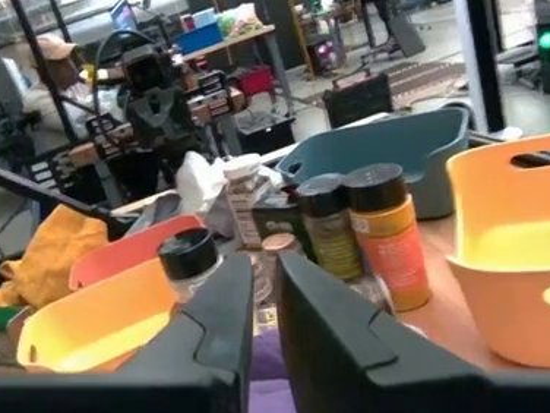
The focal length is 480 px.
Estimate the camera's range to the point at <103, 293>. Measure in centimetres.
~46.8 centimetres

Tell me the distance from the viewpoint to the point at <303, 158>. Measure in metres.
~0.730 metres

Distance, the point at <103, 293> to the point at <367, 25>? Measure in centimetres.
~471.9 centimetres

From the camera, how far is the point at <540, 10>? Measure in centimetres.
~434.4 centimetres

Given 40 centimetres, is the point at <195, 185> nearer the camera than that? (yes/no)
no

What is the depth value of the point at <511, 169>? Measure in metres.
~0.452 metres

